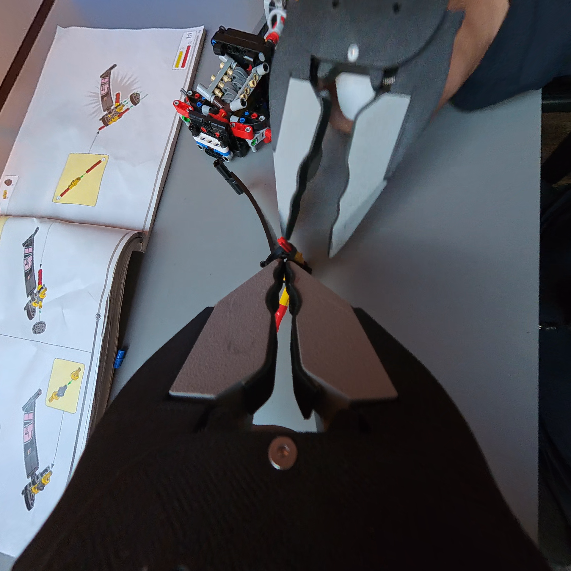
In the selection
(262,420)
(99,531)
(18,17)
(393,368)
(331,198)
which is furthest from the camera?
(18,17)

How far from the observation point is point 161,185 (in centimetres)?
24.0

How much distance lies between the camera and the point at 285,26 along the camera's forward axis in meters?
0.134

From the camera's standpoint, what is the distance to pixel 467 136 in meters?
0.213

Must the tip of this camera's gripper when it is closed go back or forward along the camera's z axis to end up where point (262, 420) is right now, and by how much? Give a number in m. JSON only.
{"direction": "forward", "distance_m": 0.034}

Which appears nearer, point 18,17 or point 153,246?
point 153,246

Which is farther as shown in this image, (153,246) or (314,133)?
(153,246)

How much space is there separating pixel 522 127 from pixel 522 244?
0.108m

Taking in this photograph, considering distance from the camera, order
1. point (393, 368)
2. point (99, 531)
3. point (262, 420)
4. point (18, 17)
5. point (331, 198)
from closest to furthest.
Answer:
point (99, 531), point (393, 368), point (262, 420), point (331, 198), point (18, 17)

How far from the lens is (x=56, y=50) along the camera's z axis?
29.4cm

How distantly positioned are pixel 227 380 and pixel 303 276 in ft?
0.201

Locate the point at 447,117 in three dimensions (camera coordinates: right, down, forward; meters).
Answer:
(0.148, -0.154, 0.219)

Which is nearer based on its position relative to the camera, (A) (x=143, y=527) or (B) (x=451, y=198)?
(A) (x=143, y=527)

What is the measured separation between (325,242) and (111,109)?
28.3 cm

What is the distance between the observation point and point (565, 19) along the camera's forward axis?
6.57 inches

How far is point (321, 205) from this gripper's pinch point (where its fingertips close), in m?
0.093

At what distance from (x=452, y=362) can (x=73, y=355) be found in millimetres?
298

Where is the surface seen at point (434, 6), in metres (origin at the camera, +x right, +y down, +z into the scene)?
(0.067, -0.125, 0.108)

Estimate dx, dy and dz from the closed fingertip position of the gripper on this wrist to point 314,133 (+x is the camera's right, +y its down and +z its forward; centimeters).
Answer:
(1.8, -8.0, -0.3)

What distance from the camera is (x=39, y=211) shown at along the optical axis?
248 millimetres

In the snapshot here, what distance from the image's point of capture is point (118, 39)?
288 mm

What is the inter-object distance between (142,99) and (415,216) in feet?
1.023

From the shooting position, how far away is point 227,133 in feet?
0.693

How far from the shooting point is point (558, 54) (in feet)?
0.593

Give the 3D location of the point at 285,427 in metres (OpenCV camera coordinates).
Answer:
(0.000, 0.109, 0.183)

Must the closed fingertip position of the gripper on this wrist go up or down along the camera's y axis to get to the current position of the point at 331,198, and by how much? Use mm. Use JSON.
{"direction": "up", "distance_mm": 64}

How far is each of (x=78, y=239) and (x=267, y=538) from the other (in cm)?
26.6
